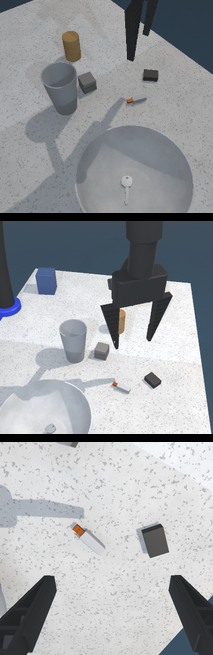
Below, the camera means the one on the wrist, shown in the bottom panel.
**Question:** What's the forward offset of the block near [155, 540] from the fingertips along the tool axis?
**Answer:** 11.9 centimetres

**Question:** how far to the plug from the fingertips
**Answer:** 12.3 centimetres

